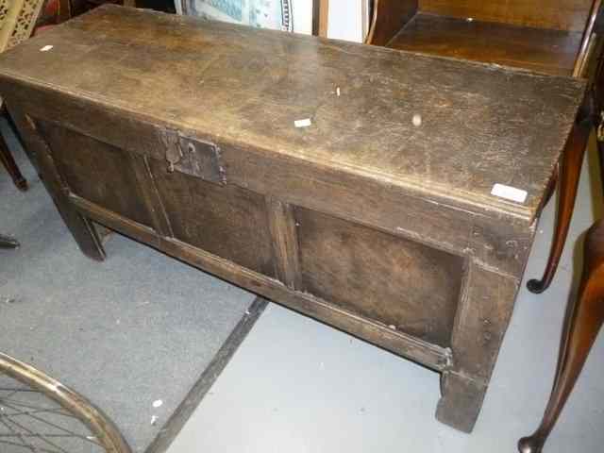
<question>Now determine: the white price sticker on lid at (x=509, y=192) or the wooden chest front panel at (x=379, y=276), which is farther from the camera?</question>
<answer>The wooden chest front panel.</answer>
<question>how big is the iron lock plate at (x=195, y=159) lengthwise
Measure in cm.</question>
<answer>12.4cm.</answer>
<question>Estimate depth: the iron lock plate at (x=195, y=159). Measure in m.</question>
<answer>1.368m.</answer>
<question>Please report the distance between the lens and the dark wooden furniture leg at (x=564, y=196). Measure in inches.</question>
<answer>62.5in.</answer>
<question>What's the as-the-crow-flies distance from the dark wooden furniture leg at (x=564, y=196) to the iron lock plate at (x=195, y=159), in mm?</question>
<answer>777mm.</answer>
